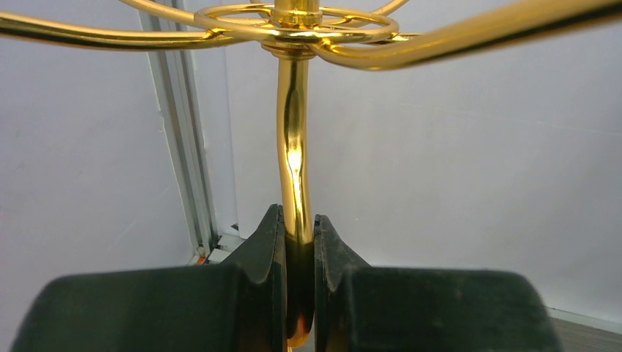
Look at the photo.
depth from camera for the point at column 111, row 97
Use centimeters.
=> 28.0 cm.
depth from camera for the point at column 444, row 252
Use centimeters.
=> 40.6 cm.
depth from camera for the point at column 190, row 259
Use centimeters.
=> 47.2 cm.
depth from camera for the point at column 337, row 249
Use centimeters.
=> 9.3 cm.
depth from camera for the point at column 590, row 55
Use centimeters.
=> 25.9 cm.
